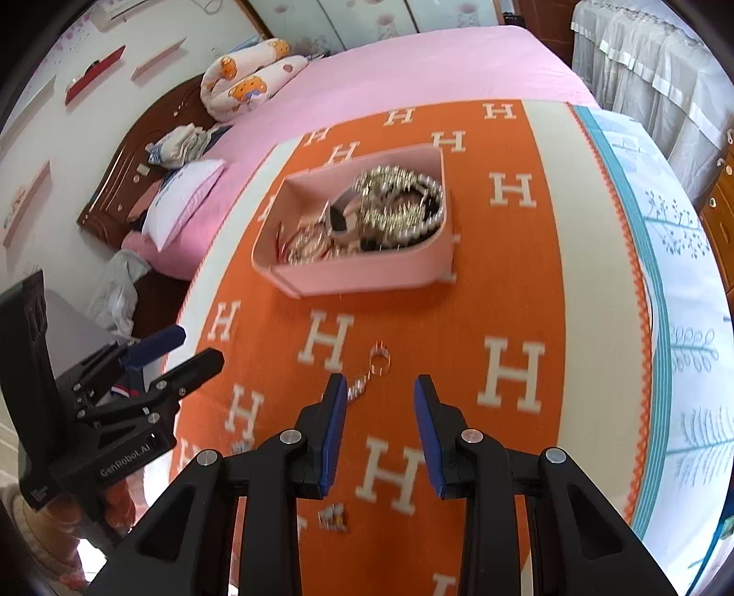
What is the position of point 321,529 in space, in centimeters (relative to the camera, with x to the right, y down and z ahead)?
(-4.9, 18.3, 18.4)

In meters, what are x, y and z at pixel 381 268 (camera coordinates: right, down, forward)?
(0.002, -0.037, 0.227)

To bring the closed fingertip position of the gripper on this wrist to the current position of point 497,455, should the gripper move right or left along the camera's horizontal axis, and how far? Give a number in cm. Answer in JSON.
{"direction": "right", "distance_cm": 3.3}

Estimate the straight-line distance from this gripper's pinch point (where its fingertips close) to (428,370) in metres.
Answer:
0.094

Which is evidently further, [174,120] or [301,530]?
[174,120]

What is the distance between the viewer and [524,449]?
0.540 feet

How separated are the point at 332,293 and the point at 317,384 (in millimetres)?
91

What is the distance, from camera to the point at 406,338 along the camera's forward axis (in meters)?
0.232

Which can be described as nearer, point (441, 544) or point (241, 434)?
point (441, 544)

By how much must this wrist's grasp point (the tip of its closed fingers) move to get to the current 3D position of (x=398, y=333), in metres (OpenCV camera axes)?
(0.015, -0.020, 0.107)

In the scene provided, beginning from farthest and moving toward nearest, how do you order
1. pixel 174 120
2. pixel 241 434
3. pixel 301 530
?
pixel 174 120
pixel 241 434
pixel 301 530

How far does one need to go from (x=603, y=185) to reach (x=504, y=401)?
0.267 meters

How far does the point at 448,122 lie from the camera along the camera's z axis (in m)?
0.343

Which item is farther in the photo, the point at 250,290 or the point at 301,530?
the point at 250,290

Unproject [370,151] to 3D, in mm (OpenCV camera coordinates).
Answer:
(-13, -242, 368)

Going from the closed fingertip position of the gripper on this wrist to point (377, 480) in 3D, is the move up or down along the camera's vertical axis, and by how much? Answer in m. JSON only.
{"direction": "down", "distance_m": 0.092}

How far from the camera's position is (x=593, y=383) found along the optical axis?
16.2 centimetres

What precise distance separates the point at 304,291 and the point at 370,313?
77mm

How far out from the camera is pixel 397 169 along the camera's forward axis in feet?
0.880

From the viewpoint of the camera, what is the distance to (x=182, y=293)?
1270mm

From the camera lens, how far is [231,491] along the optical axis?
6.4 cm

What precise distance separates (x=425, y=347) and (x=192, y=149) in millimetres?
1932

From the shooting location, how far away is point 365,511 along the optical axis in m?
0.182

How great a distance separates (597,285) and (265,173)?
544 mm

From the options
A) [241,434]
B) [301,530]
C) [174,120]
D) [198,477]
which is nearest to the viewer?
[198,477]

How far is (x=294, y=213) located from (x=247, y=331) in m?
0.157

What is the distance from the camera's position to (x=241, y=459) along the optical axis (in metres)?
0.072
